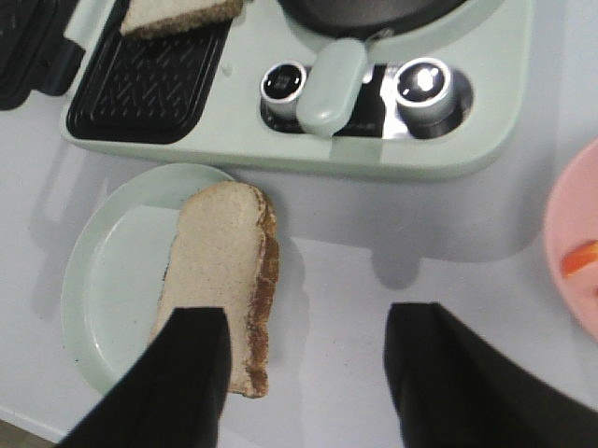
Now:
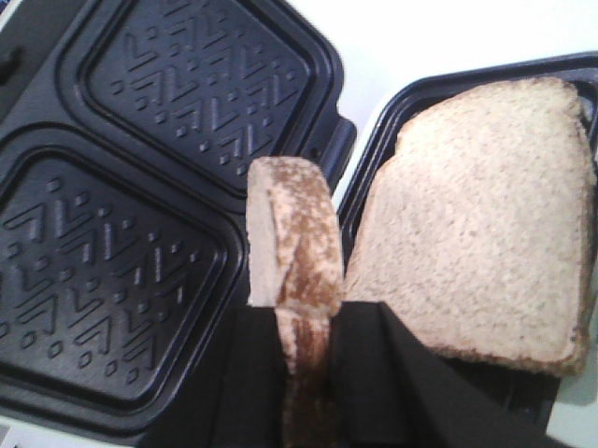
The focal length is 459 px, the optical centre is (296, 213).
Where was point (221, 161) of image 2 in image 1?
out of view
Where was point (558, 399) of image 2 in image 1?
[234, 19]
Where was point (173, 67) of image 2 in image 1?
out of view
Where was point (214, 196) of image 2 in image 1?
out of view
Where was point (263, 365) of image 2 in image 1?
on the gripper
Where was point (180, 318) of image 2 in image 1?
[22, 31]
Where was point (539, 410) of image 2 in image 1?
[227, 25]
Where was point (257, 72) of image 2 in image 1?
out of view
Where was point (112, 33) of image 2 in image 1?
out of view
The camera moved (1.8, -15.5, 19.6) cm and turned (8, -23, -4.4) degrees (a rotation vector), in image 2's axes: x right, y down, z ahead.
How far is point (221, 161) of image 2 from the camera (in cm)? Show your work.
In image 1: out of view, so can't triangulate
Depth ≈ 25.7 cm
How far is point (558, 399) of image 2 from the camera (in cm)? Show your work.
In image 1: (234, 19)
Lens distortion: small
With the camera's turn undone = (234, 19) rotated by (-8, 23, 4.4) degrees = (433, 89)
Parallax in y = 89 − 399 = -310 px
Pixels from centre = 89 − 213 = -124 px
Depth = (focal length × move down − pixels from centre × move ahead) / parallax = (459 × (-15.5) − (-124) × 19.6) / (-310) = (-7114.5 − (-2430.4)) / (-310) = -4684.1 / (-310) = 15.1 cm
